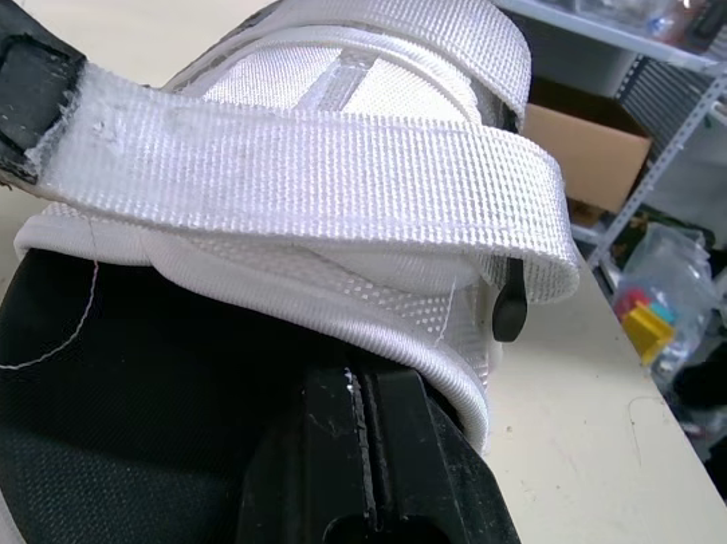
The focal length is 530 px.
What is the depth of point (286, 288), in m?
0.075
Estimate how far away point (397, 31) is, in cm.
10.9
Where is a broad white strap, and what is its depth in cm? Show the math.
Location: (138, 154)
Edges: (58, 126), (568, 225)
Span in pixels = sqrt((568 - 58)^2 + (225 - 126)^2) = 520 px
Real span: about 7.3 cm
Depth = focal length * real span / span in pixels = 530 * 7.3 / 520 = 7.4 cm
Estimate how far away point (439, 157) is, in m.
0.078
